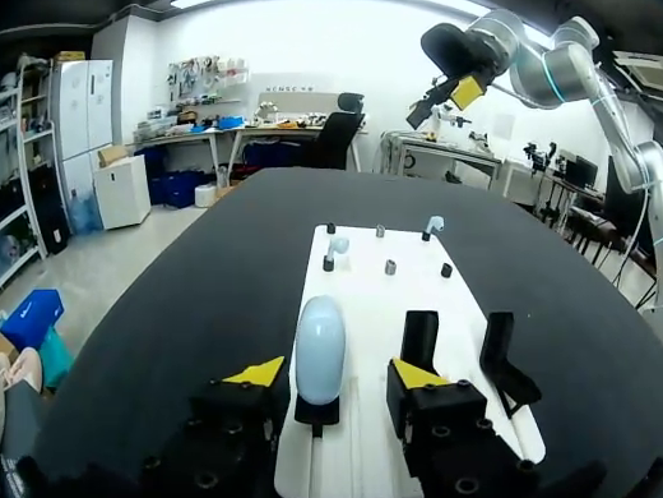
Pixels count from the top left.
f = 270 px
Guess how far pixel (360, 484) is from the lens.
1) 15.8 centimeters
2) 5.5 centimeters
3) 9.3 centimeters
4) 3.2 centimeters
3) 9.3 centimeters
Estimate depth: the case at (320, 346).
1) 5.8 centimeters
2) 11.0 centimeters
2) 11.0 centimeters
Is it more than 12 centimeters from the camera to pixel (481, 275)?
1) No
2) Yes
2) Yes
